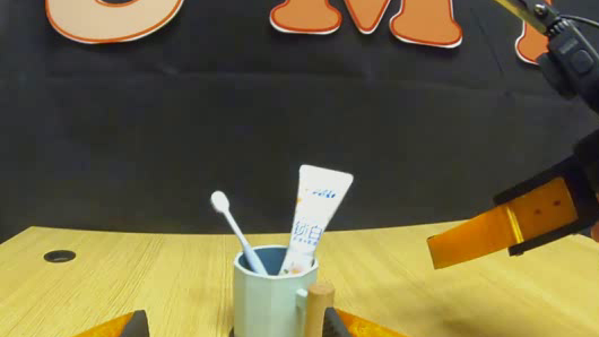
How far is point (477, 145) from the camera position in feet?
2.391

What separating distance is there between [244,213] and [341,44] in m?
0.401

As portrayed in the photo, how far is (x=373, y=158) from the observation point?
701 mm

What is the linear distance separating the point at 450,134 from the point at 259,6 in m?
0.475

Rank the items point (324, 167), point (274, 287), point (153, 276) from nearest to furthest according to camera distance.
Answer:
point (274, 287), point (153, 276), point (324, 167)

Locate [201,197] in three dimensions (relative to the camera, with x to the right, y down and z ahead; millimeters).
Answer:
(-181, 62, 656)

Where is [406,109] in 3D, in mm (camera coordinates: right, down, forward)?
(213, -129, 683)

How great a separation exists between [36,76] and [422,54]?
2.437 feet

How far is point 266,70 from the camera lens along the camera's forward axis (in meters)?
0.609

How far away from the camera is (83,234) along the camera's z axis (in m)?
0.617

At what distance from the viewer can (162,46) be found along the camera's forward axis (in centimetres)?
55.8

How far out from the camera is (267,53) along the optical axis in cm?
59.9

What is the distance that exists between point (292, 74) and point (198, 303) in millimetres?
450

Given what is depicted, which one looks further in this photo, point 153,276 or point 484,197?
point 484,197

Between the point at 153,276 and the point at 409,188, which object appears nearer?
the point at 153,276

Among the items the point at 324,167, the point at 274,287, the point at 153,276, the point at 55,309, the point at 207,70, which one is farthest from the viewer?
the point at 324,167

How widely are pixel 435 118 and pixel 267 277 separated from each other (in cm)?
55.3

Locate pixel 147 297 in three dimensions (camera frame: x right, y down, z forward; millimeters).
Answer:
(-195, 198, 421)

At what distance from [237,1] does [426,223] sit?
2.086 feet

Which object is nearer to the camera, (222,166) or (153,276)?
(153,276)

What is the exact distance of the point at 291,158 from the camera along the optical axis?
0.669m

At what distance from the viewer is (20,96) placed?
52.3 cm

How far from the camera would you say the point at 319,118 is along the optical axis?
0.655 metres
